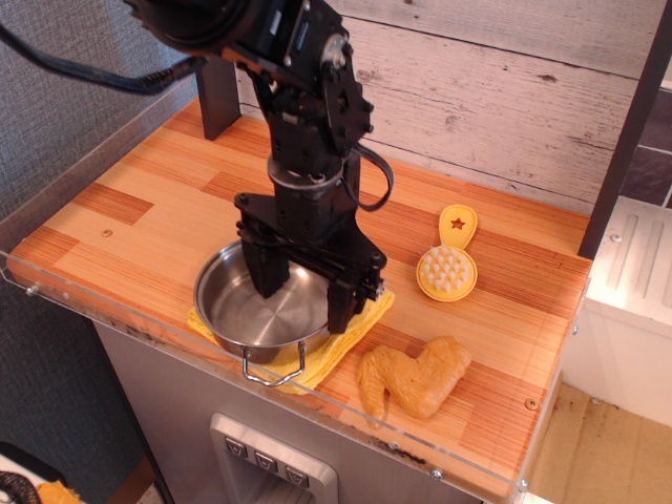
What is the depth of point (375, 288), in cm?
35.4
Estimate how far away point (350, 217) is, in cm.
36.9
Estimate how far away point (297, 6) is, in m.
0.248
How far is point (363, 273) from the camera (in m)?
0.355
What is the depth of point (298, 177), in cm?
32.2
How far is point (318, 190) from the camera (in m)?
0.320
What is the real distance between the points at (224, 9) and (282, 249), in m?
0.192
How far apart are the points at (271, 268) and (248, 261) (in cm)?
1.6
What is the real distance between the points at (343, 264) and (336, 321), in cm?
3.5
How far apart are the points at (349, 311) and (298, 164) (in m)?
0.093
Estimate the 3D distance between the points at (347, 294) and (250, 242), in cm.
6.9
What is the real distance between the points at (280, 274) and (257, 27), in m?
0.206
